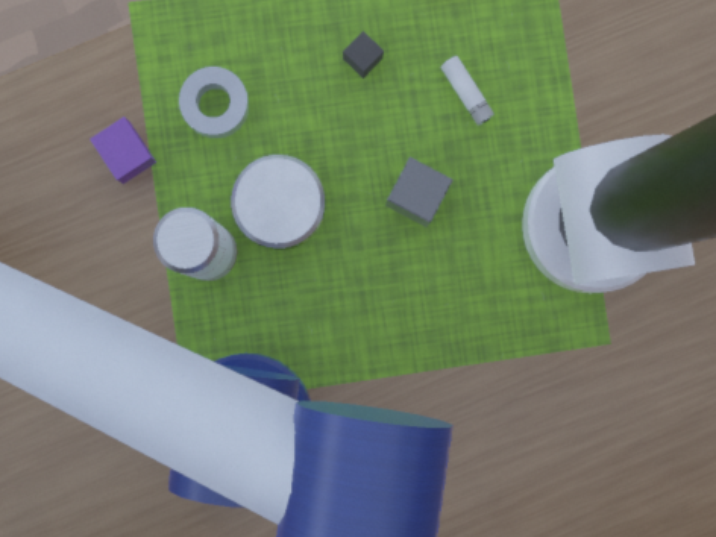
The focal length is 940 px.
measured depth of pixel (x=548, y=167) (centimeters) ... 89.2
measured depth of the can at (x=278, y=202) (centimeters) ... 85.1
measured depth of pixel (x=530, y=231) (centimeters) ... 85.6
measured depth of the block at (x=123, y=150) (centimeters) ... 86.0
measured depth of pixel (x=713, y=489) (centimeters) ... 87.7
